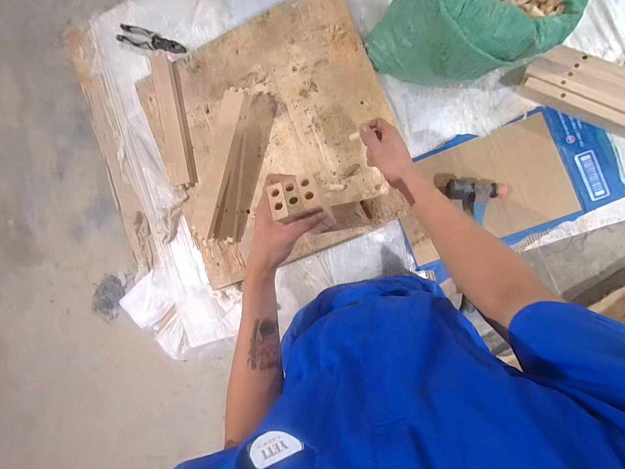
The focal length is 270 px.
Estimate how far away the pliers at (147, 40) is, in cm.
74.2
